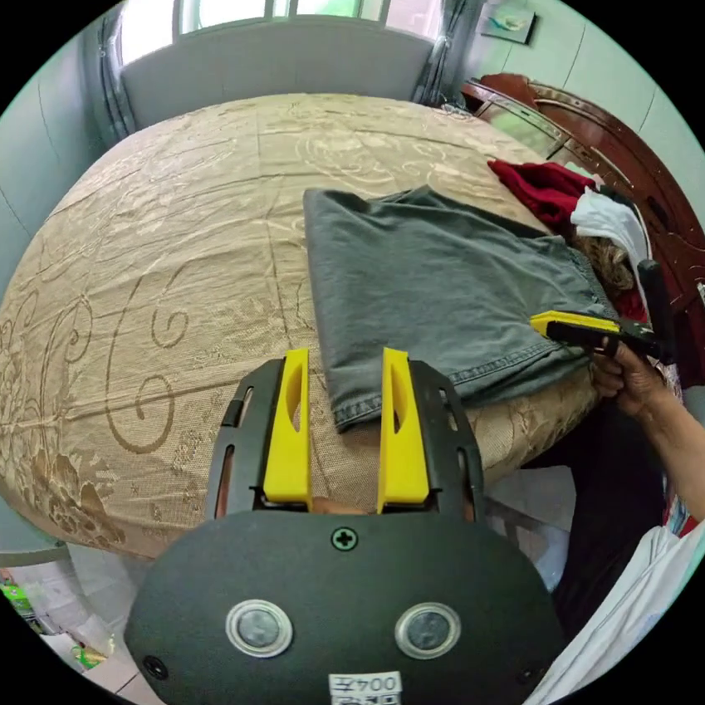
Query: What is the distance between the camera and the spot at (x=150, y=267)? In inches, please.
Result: Approximately 10.0 inches.
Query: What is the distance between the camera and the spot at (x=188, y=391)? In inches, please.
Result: Approximately 7.8 inches.
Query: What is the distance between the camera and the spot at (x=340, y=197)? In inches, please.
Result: Approximately 11.2 inches.
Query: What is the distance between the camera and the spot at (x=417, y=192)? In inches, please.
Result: Approximately 13.0 inches.
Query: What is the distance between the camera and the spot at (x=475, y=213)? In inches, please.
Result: Approximately 14.7 inches.
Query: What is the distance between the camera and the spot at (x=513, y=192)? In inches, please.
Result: Approximately 20.8 inches.
